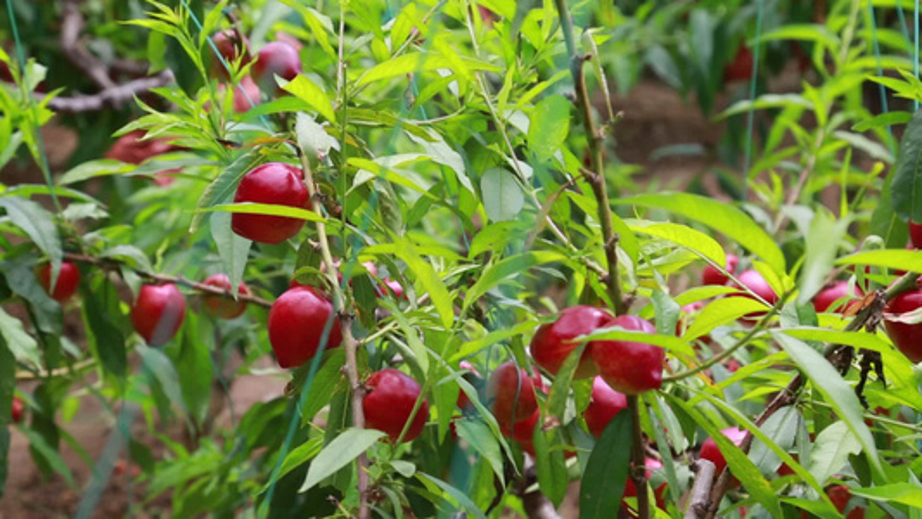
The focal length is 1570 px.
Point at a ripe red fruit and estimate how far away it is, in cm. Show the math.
Pixel: (563, 338)
Opposite edges: (540, 365), (602, 310)
Size in the image = √((602 − 540)² + (365 − 310)²) = 83 px
Physical size ≈ 6.1 cm
Depth = focal length × physical size / size in the image = 1570 × 6.1 / 83 = 115.4 cm
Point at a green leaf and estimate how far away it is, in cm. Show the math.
Pixel: (717, 222)
Opposite edges: (614, 201), (781, 249)
Size in the image = √((781 − 614)² + (249 − 201)²) = 174 px
Physical size ≈ 11.7 cm
Depth = focal length × physical size / size in the image = 1570 × 11.7 / 174 = 105.6 cm
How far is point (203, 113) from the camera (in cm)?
135.6
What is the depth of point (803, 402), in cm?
127.0
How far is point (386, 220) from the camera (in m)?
1.29
